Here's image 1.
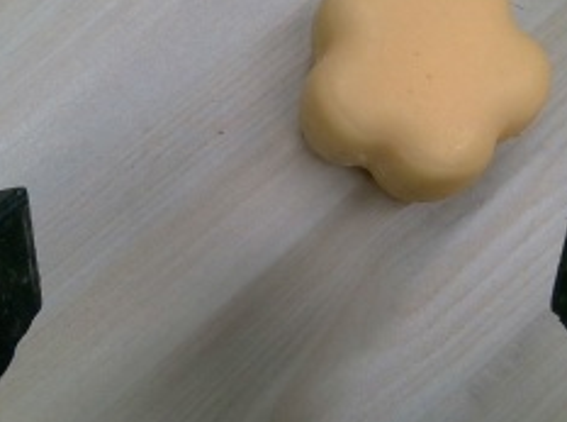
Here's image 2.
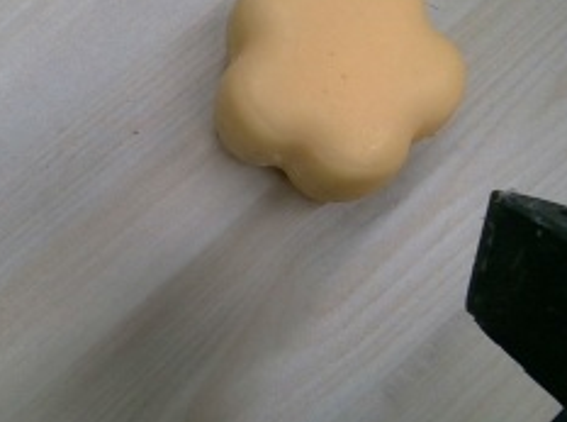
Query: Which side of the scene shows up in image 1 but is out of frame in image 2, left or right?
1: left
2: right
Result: 1: left
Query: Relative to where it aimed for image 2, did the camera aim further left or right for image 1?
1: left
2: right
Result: 1: left
